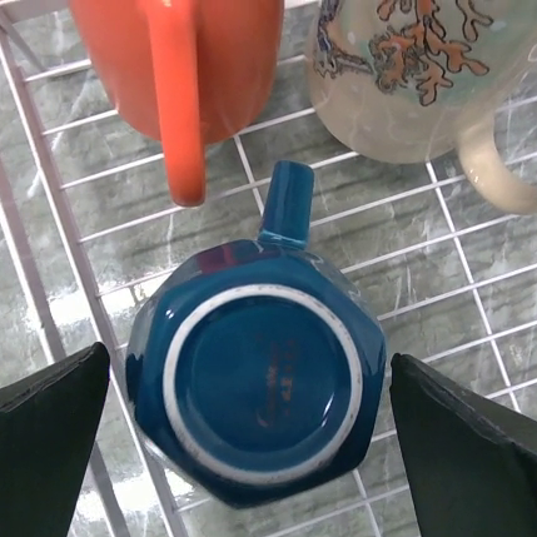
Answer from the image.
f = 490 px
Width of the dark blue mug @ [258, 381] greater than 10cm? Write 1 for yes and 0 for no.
0

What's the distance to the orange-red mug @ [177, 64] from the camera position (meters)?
Roughly 0.146m from the viewpoint.

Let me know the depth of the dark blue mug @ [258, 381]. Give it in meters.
It's about 0.114m away.

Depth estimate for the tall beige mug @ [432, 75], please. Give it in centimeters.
The depth is 16.4cm.

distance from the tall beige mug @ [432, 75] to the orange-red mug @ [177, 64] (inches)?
Around 3.3in.

